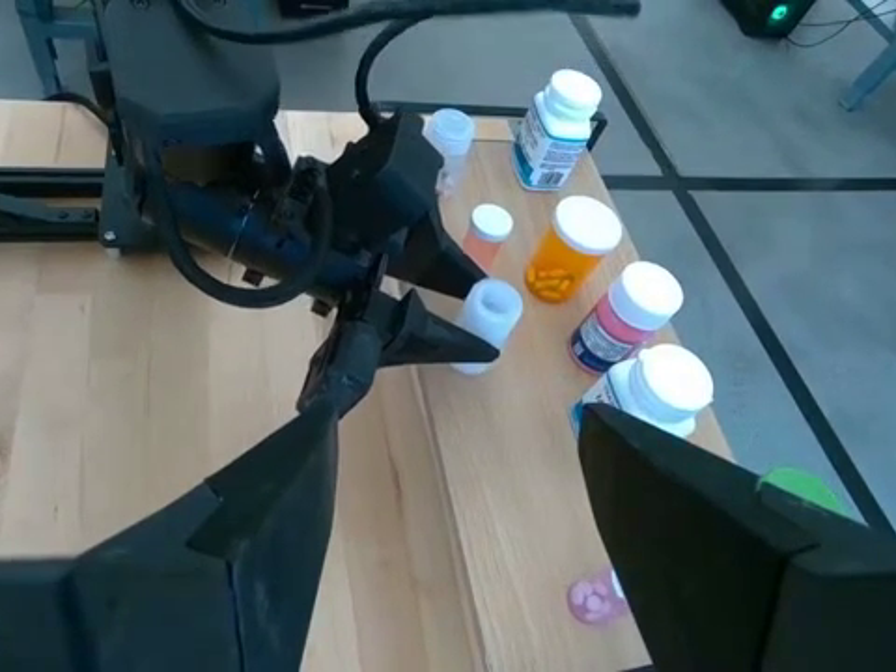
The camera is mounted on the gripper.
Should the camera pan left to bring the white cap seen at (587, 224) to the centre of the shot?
No
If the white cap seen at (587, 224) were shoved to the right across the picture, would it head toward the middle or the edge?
The edge
